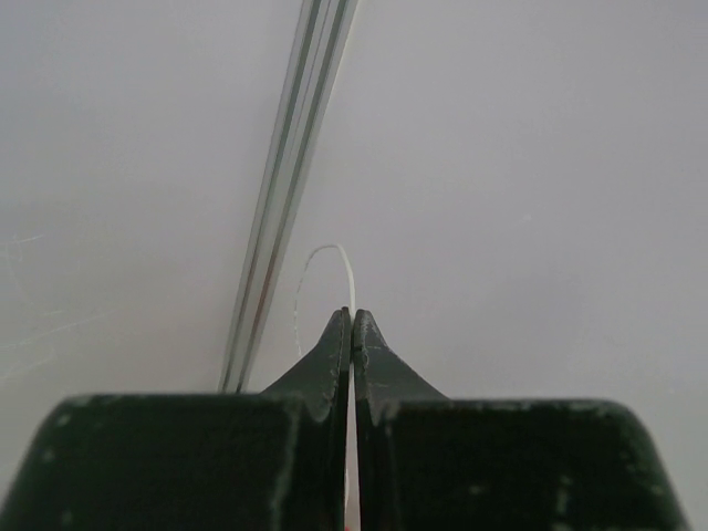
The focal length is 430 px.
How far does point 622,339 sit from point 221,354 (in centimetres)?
47.9

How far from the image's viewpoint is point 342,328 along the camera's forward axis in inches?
4.88

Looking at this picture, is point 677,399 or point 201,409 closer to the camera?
point 201,409

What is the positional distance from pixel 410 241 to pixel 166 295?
0.257 m

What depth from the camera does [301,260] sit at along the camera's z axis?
482 millimetres

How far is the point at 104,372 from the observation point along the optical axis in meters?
0.445

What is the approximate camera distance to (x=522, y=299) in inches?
12.84

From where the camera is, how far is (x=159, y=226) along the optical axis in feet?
1.259

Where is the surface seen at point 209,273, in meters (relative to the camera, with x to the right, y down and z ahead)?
(-0.162, 0.005, 0.471)

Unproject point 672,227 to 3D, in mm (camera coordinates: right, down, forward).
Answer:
(187, -25, 254)

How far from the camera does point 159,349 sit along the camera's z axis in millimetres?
487

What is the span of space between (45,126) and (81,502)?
1.049ft

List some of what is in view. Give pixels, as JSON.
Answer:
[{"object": "thin white wire", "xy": [351, 288]}]

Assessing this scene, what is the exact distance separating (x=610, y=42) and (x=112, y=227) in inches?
14.77

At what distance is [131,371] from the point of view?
474 millimetres

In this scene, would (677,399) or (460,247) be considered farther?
(460,247)

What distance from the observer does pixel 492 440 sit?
0.105ft

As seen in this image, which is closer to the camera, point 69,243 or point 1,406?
point 69,243
